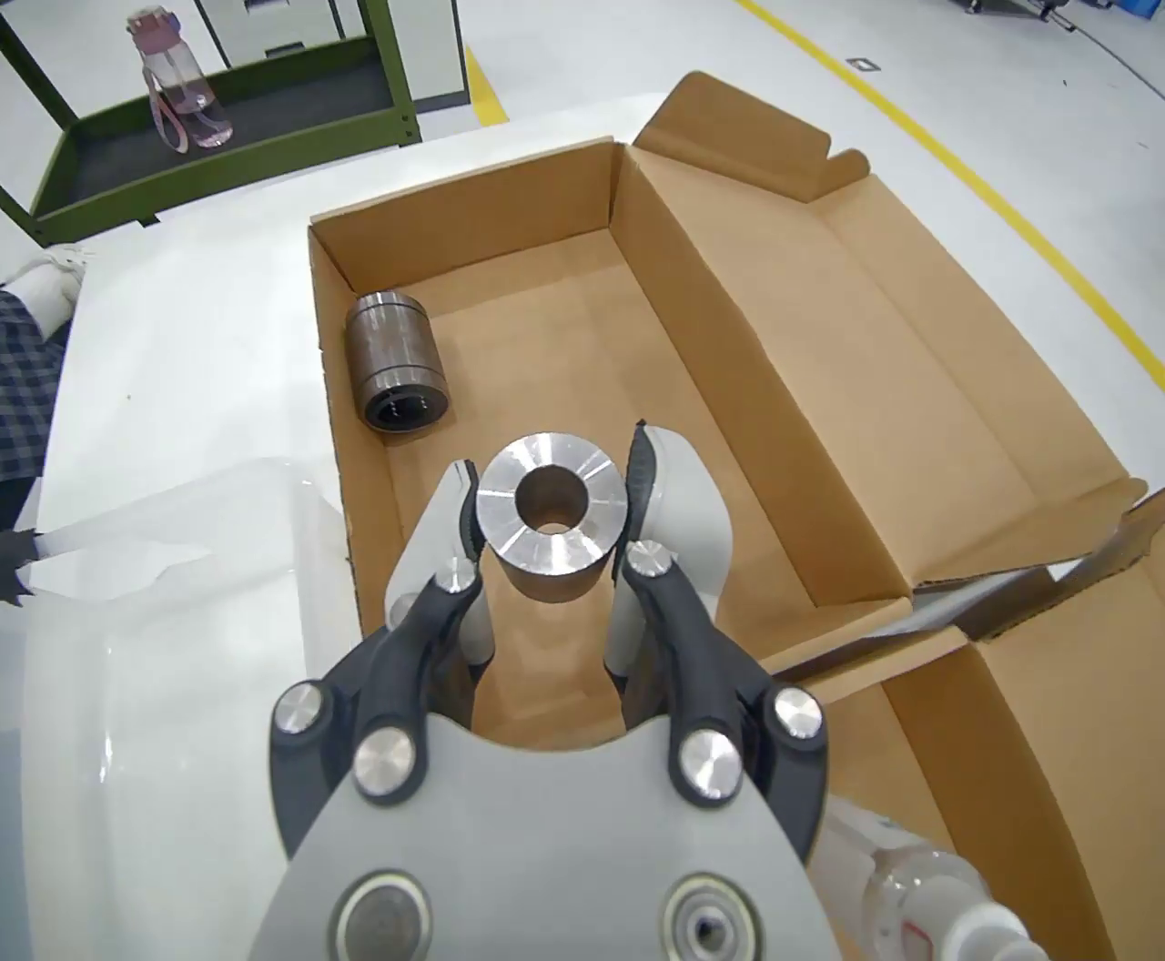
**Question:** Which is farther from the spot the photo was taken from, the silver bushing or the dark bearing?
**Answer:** The dark bearing

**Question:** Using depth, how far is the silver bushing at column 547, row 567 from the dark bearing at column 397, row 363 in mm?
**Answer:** 181mm

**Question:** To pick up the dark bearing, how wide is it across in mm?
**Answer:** 50mm

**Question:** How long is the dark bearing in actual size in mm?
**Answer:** 84mm

